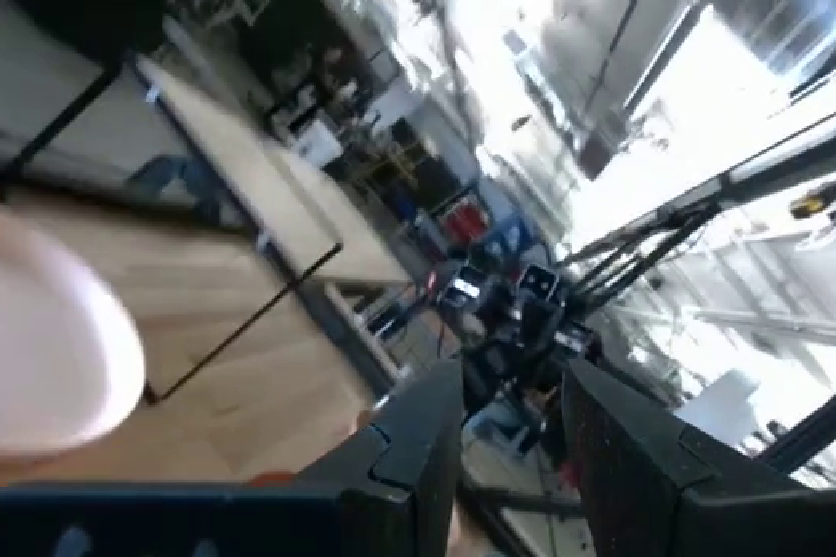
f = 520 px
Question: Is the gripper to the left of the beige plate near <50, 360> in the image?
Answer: No.

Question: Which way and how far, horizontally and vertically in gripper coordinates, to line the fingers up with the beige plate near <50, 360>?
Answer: Left: 27.4 centimetres / down: 9.4 centimetres.

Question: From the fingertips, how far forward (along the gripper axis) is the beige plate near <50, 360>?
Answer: 18.8 centimetres.

